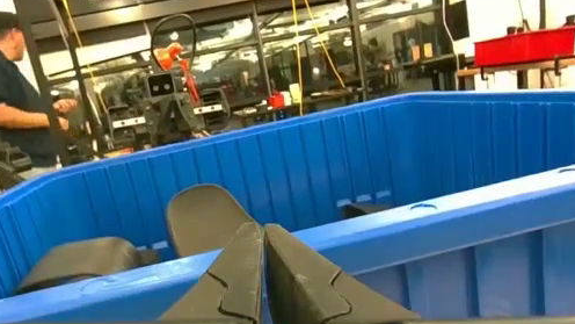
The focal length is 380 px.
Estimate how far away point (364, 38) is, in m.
4.940
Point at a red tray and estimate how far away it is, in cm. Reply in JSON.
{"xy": [540, 44], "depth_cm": 271.4}
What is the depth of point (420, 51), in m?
3.892
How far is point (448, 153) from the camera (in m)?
0.489
